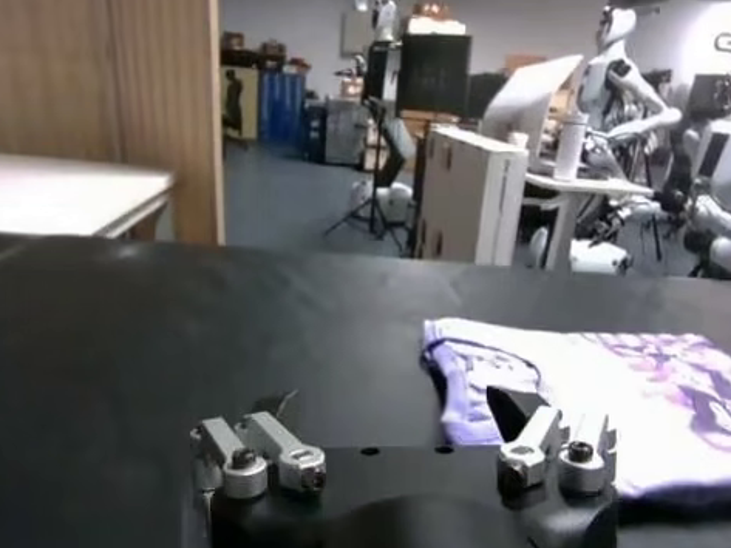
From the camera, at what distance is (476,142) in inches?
58.39

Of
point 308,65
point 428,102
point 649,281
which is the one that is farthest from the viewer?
point 308,65

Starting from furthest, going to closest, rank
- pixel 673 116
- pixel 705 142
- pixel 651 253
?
pixel 651 253, pixel 673 116, pixel 705 142

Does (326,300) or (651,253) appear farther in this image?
(651,253)

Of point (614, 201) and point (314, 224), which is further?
point (314, 224)

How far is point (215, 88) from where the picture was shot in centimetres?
105.3

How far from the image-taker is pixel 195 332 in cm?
46.2

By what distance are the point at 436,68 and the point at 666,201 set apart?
3.612ft

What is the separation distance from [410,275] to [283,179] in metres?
4.79

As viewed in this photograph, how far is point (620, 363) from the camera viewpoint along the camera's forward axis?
0.41 metres

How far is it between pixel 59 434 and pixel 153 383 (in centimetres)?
7.2

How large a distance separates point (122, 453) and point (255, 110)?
7.43m

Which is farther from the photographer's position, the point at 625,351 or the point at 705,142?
the point at 705,142

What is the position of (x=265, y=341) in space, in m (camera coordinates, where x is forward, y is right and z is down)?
(0.457, -0.090, 0.061)

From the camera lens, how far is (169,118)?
1198 mm

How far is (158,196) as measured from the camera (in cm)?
106.8

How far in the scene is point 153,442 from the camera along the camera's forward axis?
0.32 meters

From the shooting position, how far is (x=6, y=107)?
133.4cm

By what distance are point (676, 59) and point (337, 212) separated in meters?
5.89

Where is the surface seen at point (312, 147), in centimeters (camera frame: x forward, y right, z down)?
(682.1, -70.2, -169.3)

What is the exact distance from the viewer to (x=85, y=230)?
2.482ft

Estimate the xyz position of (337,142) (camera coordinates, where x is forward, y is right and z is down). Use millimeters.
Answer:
(6455, -351, -1661)

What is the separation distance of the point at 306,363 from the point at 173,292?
19.3 centimetres
